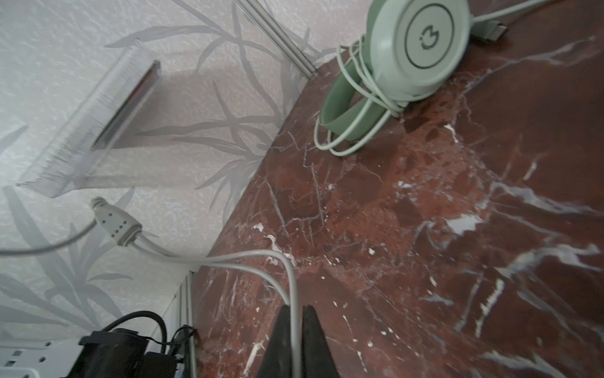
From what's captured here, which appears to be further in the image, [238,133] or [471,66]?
[238,133]

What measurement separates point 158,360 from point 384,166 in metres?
0.455

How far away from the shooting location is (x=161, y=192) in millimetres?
600

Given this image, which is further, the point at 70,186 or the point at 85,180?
the point at 85,180

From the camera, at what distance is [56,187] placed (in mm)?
416

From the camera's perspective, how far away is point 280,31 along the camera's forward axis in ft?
2.218

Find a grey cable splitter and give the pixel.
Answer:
[114, 224]

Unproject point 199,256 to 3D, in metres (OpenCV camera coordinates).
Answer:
(-0.324, 0.200, 0.668)

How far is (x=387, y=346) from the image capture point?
16.5cm

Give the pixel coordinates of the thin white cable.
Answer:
(293, 293)

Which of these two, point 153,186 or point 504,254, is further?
point 153,186

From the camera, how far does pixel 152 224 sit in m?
0.599

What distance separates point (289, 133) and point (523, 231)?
1.630 feet

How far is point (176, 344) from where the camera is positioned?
0.401 m

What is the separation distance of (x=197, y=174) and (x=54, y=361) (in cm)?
44.9

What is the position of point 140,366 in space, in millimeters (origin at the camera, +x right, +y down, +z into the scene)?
(-257, 263, 330)

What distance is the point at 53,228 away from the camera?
1.645ft

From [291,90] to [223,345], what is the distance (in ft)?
2.267

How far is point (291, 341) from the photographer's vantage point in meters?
0.072
